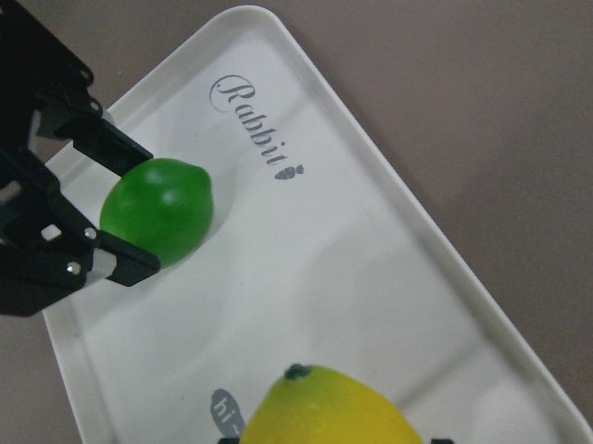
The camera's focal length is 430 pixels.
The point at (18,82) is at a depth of 15.1 cm.
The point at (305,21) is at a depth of 25.4 cm.
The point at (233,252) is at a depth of 23.9 cm.
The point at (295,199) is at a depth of 23.2 cm.
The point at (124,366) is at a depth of 25.1 cm.
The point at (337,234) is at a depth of 22.0 cm.
